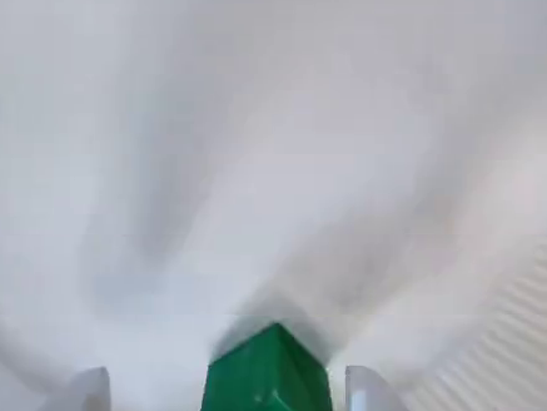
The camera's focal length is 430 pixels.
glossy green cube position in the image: [268, 405]
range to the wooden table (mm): Wooden table not visible.
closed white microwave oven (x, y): Not in view.
